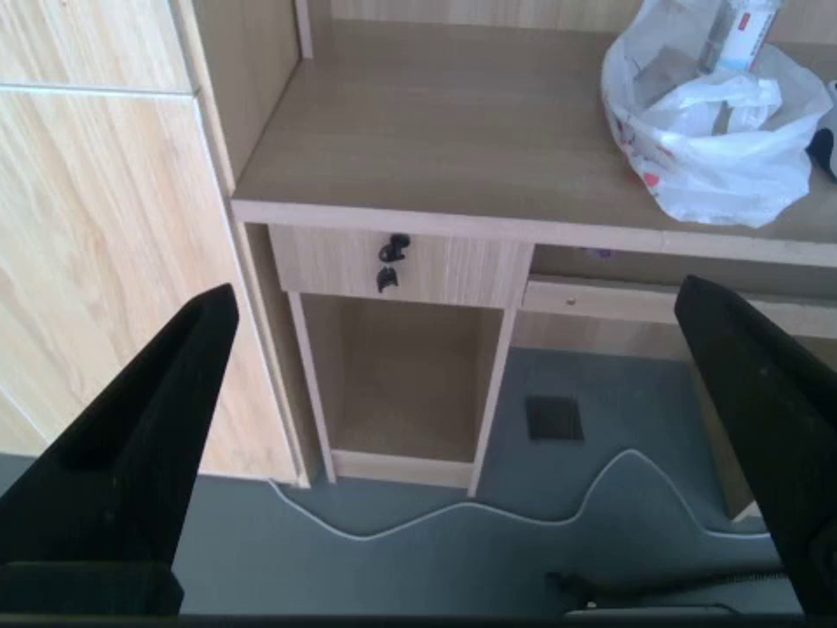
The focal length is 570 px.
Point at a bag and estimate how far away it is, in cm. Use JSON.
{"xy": [724, 177], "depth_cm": 52.6}
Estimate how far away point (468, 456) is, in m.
0.992
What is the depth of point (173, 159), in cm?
53.5
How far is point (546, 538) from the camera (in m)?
1.014
